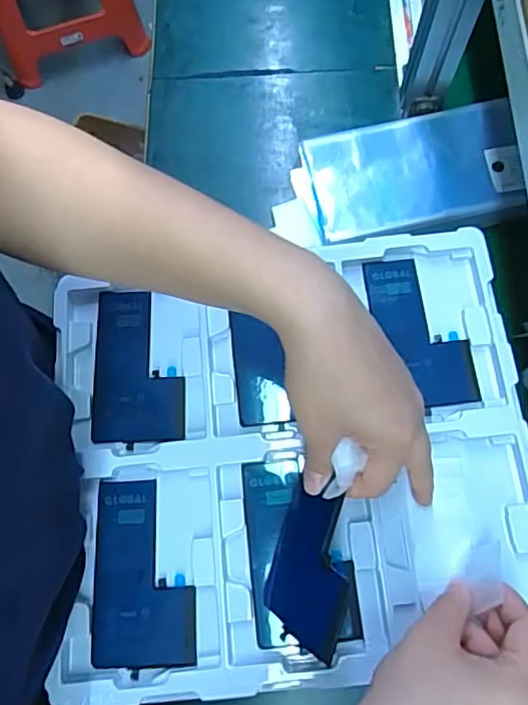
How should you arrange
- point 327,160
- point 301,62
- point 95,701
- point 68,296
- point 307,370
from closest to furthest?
point 307,370, point 95,701, point 68,296, point 327,160, point 301,62

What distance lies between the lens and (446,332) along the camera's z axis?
40.4cm

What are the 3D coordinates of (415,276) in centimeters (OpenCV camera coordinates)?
(11.1, -5.6, 41.2)

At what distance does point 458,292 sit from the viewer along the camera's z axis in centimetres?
40.7

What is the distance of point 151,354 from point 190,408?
0.158 ft

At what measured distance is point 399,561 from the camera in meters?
0.376

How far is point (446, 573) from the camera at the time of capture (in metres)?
0.373

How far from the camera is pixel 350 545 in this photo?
1.244ft

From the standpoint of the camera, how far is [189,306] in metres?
0.417

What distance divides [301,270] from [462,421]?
17.5 cm

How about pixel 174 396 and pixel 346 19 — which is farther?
pixel 346 19

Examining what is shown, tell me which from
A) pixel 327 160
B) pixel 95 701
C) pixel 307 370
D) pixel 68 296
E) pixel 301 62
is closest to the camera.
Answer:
pixel 307 370

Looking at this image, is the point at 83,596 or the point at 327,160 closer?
the point at 83,596

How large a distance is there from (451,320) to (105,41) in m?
1.353

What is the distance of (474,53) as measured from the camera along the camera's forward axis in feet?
1.736

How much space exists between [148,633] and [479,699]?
19.6 centimetres

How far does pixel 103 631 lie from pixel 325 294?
0.846 ft

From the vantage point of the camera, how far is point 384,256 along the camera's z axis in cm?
41.6

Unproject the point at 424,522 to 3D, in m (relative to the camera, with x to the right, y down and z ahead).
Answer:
(0.104, 0.109, 0.382)

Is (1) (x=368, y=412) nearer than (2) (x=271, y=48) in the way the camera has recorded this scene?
Yes

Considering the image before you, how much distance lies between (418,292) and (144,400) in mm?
211

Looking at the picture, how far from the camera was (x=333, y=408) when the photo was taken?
0.971 feet

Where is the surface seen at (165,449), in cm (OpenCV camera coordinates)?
(-6.6, 6.5, 39.5)
